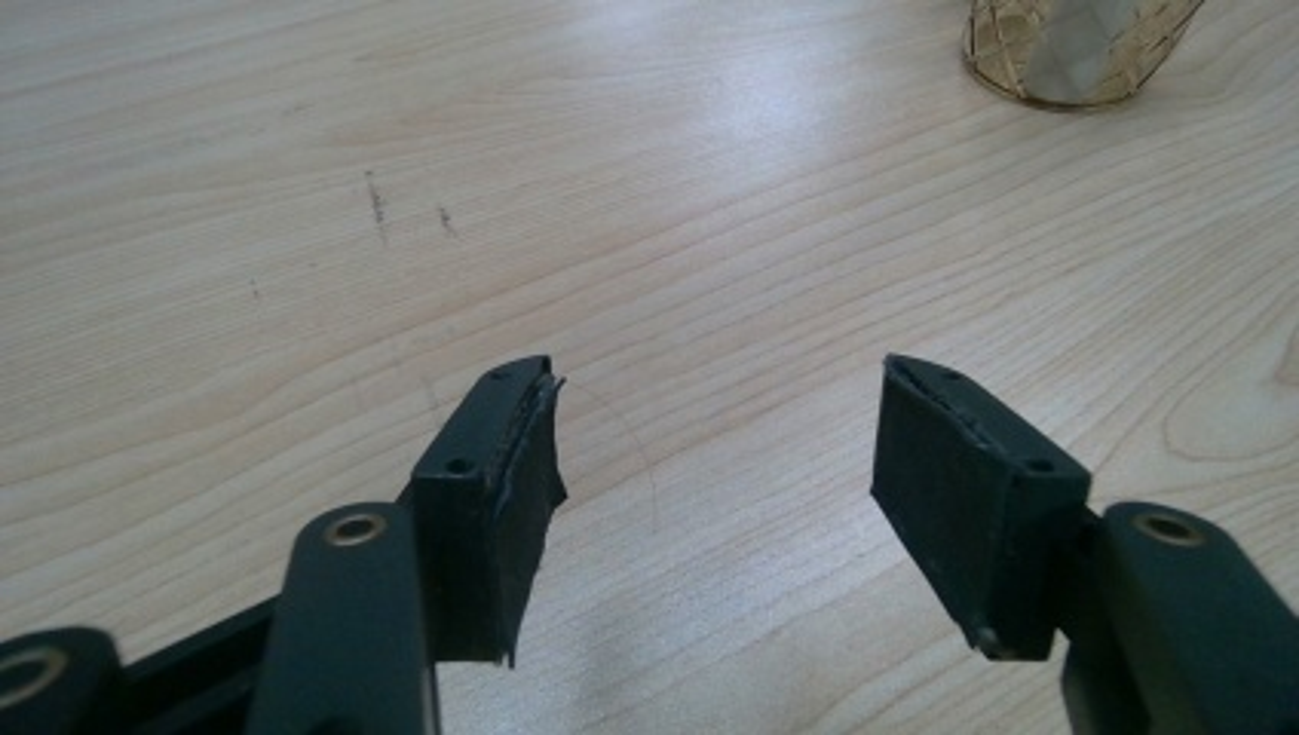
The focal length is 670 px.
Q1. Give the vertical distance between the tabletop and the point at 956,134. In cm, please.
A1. 0.0 cm

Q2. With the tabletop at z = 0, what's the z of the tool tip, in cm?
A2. 5.6 cm

